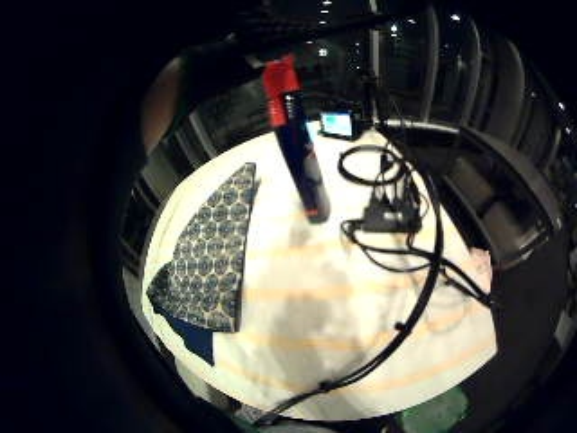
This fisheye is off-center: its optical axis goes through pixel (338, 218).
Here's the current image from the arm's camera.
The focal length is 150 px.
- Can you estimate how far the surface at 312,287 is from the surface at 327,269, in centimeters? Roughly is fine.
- 3 centimeters
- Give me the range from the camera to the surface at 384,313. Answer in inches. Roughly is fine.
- 6 inches
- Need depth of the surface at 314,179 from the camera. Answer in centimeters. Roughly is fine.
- 17 centimeters
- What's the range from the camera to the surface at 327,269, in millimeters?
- 191 millimeters
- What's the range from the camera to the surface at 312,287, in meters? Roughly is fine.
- 0.18 meters
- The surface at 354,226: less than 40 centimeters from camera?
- Yes
